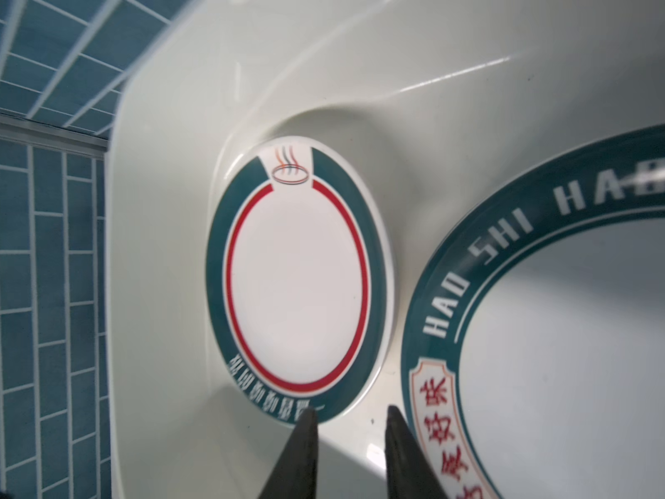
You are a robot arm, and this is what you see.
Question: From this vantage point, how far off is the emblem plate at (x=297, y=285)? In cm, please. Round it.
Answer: 20 cm

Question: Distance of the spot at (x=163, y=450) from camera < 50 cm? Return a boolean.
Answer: true

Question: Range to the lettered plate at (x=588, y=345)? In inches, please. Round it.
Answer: 4 in

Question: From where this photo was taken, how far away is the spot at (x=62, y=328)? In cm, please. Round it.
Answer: 54 cm

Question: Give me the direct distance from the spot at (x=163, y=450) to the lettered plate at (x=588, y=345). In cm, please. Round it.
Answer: 31 cm

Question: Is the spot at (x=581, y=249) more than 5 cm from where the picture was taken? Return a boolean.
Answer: true

